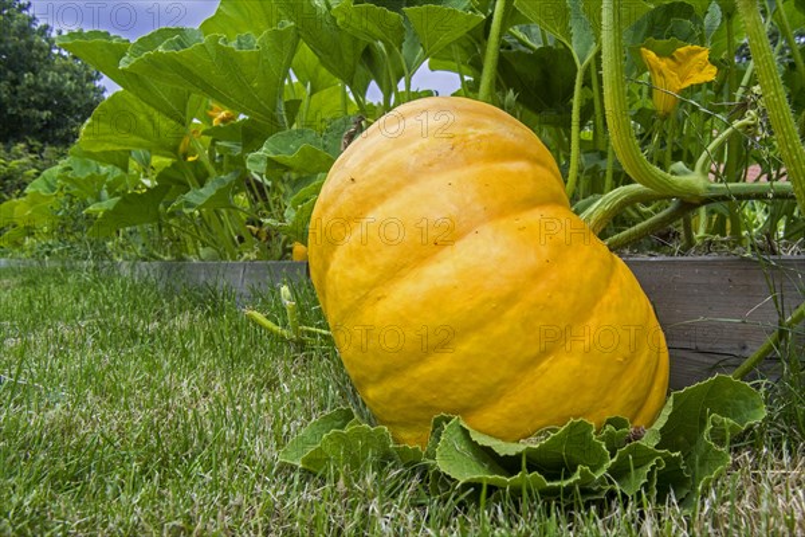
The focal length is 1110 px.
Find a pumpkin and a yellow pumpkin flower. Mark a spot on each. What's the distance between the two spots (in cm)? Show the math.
Pumpkin: at (476, 282), depth ~ 124.3 cm
Yellow pumpkin flower: at (676, 74), depth ~ 145.2 cm
Offset across the image ~ 38.5 cm
Depth offset = 145.2 - 124.3 = 20.9 cm
Distance = sqrt(offset across the image**2 + depth offset**2) = sqrt(38.5**2 + 20.9**2) = 43.8 cm
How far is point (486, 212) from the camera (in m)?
1.282
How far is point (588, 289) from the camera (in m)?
1.275
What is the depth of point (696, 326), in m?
1.489
